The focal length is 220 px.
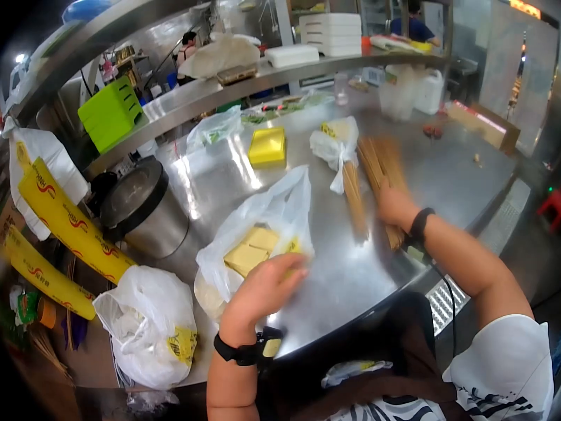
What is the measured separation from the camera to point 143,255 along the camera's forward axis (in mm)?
503

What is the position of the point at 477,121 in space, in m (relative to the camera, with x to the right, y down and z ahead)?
(1.065, -0.489, 0.731)

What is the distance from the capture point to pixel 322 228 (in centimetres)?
49.7

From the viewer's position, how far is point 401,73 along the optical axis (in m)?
0.704

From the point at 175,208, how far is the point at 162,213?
0.175ft

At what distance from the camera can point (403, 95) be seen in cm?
73.4

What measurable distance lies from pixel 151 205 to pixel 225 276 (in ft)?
0.770

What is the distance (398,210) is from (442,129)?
657mm

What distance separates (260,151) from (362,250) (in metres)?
0.445

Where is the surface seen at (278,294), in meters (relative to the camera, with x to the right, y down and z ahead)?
(-0.005, 0.115, 0.283)

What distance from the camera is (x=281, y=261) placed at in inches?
12.39

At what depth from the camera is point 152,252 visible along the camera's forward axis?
504 millimetres

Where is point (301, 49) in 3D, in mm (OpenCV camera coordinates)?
(41, -404, 432)

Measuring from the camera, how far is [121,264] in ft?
1.301

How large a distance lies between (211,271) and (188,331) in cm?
12.5

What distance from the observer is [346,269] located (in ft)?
1.335

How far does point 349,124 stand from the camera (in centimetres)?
62.5
